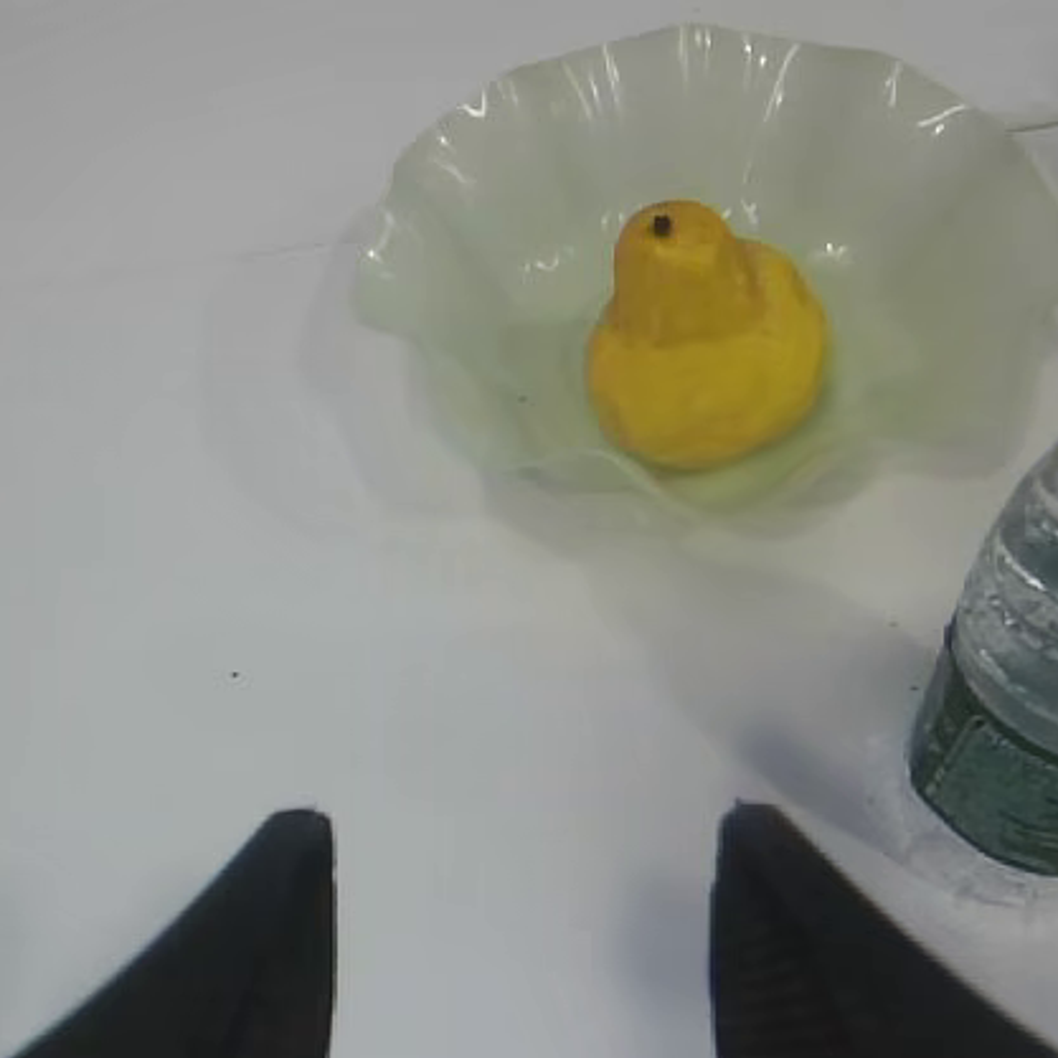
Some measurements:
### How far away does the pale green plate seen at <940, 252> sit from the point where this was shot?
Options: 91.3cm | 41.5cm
41.5cm

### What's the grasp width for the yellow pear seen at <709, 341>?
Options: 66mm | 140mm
66mm

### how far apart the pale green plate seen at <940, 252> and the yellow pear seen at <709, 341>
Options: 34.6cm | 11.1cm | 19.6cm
11.1cm

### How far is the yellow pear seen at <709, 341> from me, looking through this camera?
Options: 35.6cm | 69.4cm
35.6cm

